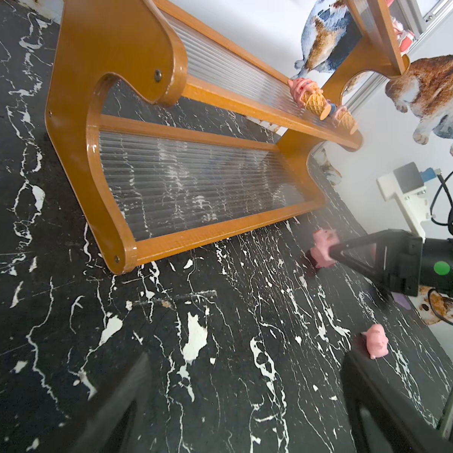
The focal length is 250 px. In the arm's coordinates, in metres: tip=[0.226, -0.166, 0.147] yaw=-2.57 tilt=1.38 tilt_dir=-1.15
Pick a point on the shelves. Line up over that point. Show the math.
Shelves: at (113, 46)
Going straight down, the gripper lands at: (120, 437)
Error right in the image ≈ -0.119 m
Error up in the image ≈ 0.167 m
Image right, in the arm's axes = (cos(yaw), sin(yaw)) = (cos(-2.57), sin(-2.57)) = (-0.841, -0.541)
Image up, in the arm's axes = (-sin(yaw), cos(yaw)) = (0.541, -0.841)
Move = error right * image right + error up * image up = -0.119 * (-0.841, -0.541) + 0.167 * (0.541, -0.841) = (0.190, -0.076) m
Target = tip + move = (0.226, -0.166) + (0.190, -0.076) = (0.416, -0.242) m
Distance to move = sqrt(0.190^2 + (-0.076)^2) = 0.205 m
Lined up already (within 0.02 m)? 0.205 >= 0.02, so no
